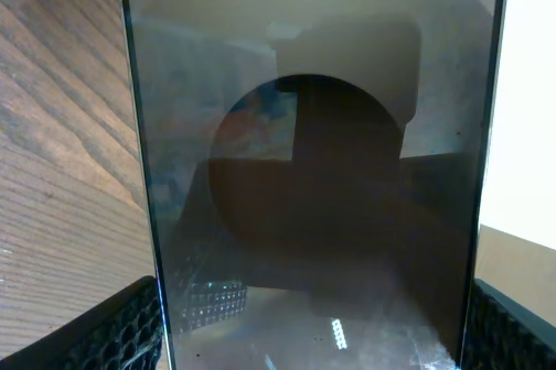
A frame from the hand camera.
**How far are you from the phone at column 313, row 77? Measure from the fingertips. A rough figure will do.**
6 cm

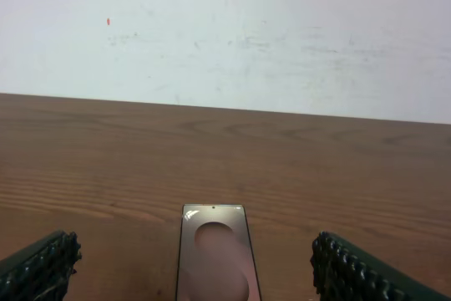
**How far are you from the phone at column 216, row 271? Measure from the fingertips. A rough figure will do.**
19 cm

